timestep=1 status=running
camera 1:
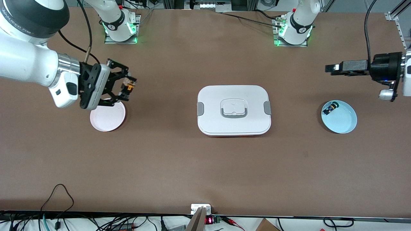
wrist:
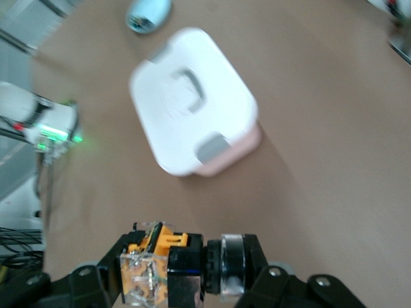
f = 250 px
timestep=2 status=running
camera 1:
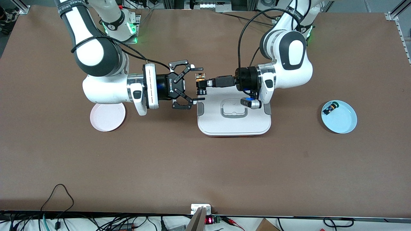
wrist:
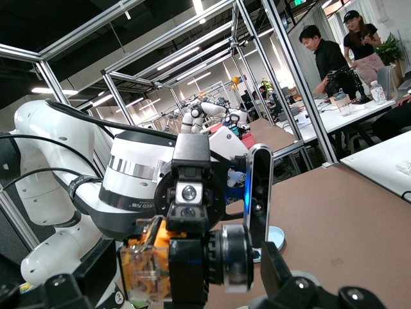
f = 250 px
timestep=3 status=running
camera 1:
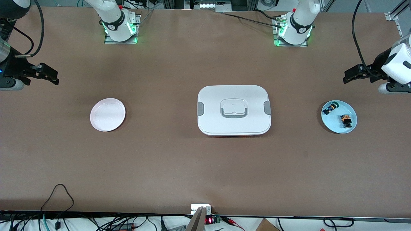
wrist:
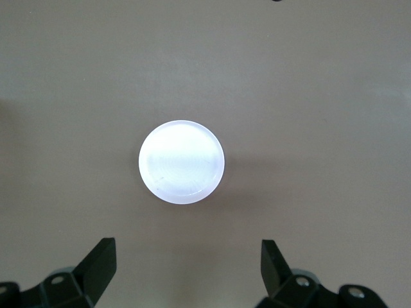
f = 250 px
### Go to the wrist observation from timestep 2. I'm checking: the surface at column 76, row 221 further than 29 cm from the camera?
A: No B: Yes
B

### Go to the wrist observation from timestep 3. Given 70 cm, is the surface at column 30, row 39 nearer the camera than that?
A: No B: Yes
B

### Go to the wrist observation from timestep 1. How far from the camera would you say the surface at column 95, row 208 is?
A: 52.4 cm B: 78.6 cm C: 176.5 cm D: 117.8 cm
B

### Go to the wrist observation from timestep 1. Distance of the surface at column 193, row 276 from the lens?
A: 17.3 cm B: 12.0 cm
B

